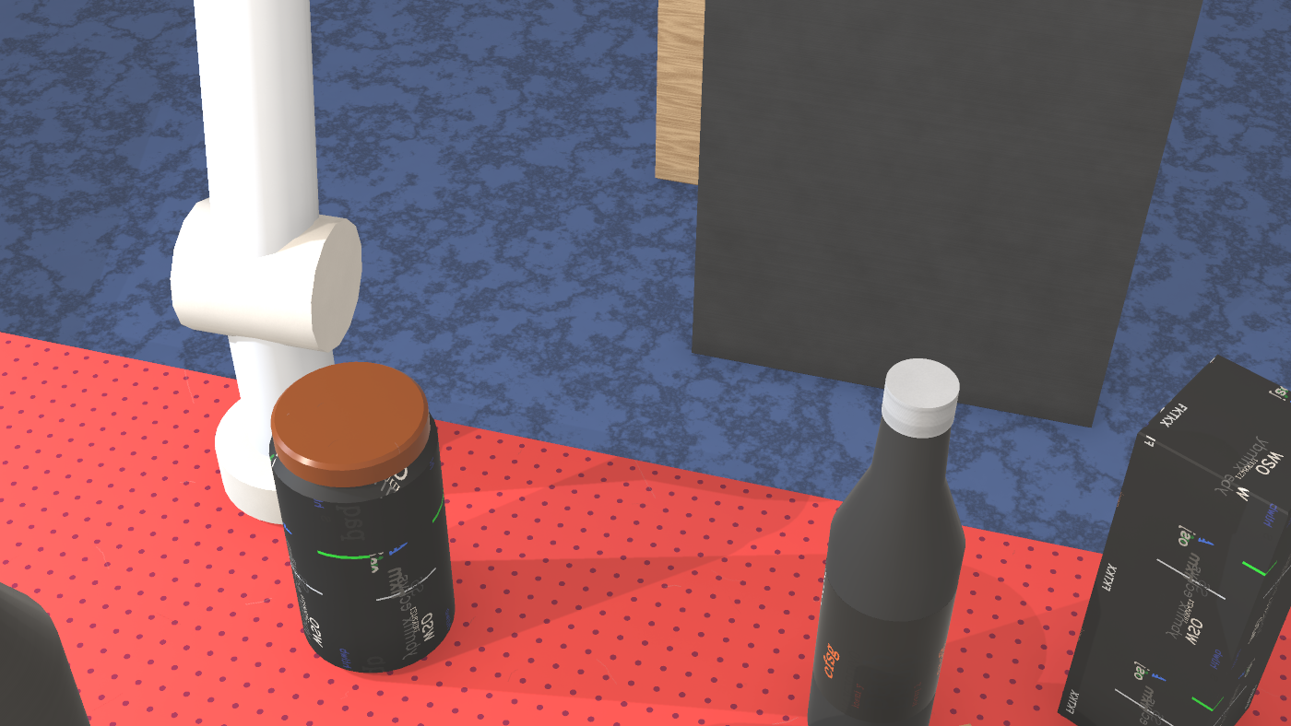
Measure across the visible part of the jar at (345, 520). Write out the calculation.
Real size ≈ 7.6 cm
Edge pixels: (285, 532), (443, 501)
Size in pixels = sqrt((443 - 285)^2 + (532 - 501)^2) = 161 px
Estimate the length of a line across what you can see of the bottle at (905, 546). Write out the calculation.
Real size ≈ 5.9 cm
Edge pixels: (829, 537), (963, 554)
Size in pixels = sqrt((963 - 829)^2 + (554 - 537)^2) = 135 px
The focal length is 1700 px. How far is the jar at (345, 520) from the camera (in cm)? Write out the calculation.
Distance from the camera = focal length * real size / size in pixels = 1700 * 7.6 / 161 = 80.2 cm
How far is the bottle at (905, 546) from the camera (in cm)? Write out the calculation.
Distance from the camera = focal length * real size / size in pixels = 1700 * 5.9 / 135 = 74.3 cm
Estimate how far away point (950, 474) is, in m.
2.195
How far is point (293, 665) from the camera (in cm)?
87.0
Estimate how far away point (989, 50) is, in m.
1.931
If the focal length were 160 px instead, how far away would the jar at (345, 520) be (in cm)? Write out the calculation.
Distance from the camera = focal length * real size / size in pixels = 160 * 7.6 / 161 = 7.6 cm
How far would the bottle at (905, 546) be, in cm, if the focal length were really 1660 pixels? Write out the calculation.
Distance from the camera = focal length * real size / size in pixels = 1660 * 5.9 / 135 = 72.5 cm
